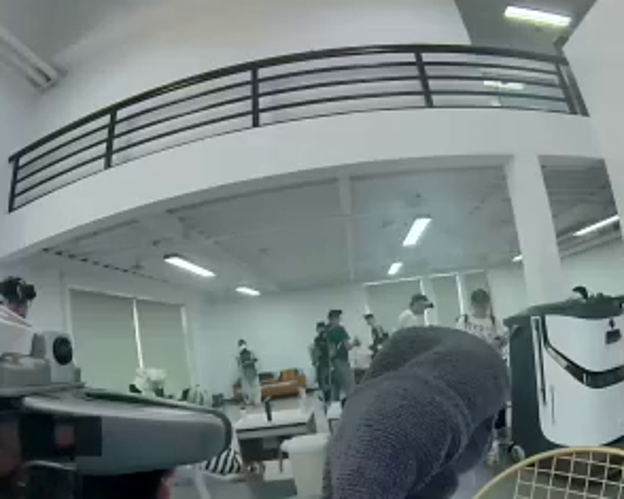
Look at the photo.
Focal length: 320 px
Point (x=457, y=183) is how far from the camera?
353.9 cm
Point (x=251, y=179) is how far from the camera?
267.4 cm
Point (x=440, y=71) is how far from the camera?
287.2 cm
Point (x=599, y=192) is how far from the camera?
347.9 cm
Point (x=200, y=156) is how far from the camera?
279.1 cm
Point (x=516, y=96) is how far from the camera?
274.6 cm
